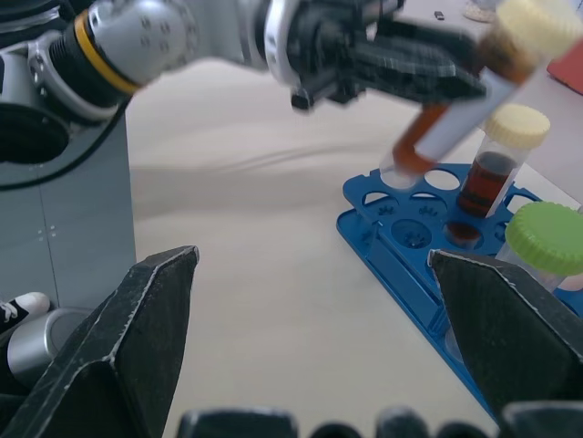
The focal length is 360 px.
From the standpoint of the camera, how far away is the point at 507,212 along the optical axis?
0.266 meters

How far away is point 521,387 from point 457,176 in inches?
10.18

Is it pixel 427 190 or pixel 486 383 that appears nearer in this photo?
pixel 486 383

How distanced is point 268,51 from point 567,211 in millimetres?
178

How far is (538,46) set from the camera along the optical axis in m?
0.164

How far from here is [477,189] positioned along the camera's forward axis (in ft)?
0.814

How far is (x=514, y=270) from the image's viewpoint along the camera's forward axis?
7.4 centimetres

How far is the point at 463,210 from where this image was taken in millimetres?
266

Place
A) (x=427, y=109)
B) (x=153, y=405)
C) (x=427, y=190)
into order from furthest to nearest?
1. (x=427, y=190)
2. (x=427, y=109)
3. (x=153, y=405)

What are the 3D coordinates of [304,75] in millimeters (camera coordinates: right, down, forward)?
(11, -88, 217)

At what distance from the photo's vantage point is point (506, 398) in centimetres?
7.0

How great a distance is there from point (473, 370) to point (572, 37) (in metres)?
0.167

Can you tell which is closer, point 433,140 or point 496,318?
point 496,318

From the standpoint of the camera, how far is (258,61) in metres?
0.234

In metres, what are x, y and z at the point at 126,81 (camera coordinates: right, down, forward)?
(-0.112, -0.096, 0.246)

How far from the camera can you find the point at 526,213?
16.0cm

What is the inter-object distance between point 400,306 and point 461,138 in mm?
122

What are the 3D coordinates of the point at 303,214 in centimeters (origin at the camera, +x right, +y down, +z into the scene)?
(1.5, -0.4, 31.5)

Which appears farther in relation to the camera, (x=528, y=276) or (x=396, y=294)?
(x=396, y=294)

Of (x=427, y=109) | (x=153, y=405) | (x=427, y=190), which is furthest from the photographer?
(x=427, y=190)

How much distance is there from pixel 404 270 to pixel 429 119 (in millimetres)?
99

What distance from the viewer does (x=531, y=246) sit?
6.05 inches
